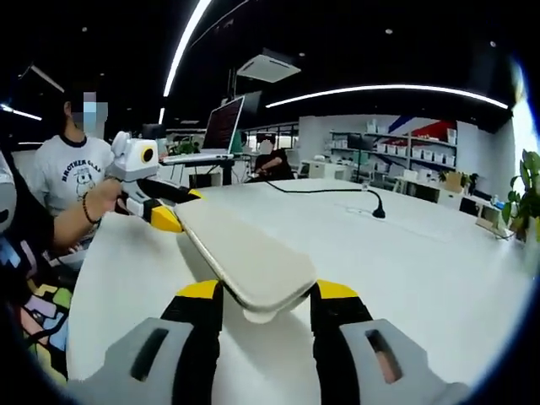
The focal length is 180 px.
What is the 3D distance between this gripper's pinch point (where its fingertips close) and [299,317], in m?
0.049

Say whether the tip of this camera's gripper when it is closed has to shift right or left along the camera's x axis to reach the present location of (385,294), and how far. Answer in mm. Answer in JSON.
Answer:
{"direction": "right", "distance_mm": 119}

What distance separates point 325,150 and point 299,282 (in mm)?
5608

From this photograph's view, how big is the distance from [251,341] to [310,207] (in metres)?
0.386

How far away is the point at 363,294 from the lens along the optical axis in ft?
0.502

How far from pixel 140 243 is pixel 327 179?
3.456 ft

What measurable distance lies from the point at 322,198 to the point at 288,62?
118.67 inches

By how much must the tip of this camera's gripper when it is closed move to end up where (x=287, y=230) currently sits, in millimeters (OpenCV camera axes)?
(24, -6, 189)

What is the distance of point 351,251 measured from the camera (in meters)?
0.245

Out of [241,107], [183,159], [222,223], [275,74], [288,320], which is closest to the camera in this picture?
[288,320]

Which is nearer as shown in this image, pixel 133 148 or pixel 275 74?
pixel 133 148

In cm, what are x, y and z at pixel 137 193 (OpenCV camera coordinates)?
(-19.7, -1.4, 21.6)

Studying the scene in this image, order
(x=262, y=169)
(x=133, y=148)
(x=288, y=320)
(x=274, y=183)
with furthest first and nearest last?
(x=262, y=169) → (x=274, y=183) → (x=133, y=148) → (x=288, y=320)

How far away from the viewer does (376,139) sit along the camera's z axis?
411.7cm

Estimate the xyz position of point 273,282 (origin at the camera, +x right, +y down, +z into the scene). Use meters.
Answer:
(0.004, 0.046, 0.097)

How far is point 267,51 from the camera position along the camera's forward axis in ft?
6.794

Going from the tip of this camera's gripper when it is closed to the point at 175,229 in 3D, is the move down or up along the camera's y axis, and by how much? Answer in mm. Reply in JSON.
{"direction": "up", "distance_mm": 22}

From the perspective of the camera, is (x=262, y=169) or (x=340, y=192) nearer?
(x=340, y=192)

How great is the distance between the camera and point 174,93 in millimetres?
3539

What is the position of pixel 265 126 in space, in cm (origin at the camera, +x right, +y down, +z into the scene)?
(-7.3, -257.4, 562.7)

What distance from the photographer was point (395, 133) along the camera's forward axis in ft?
12.091

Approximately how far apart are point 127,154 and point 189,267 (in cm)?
19.7

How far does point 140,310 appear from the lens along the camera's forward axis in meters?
0.112

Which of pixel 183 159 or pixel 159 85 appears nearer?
pixel 183 159

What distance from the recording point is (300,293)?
0.301ft

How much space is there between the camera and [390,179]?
144.80 inches

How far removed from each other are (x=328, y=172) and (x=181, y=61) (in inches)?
143.55
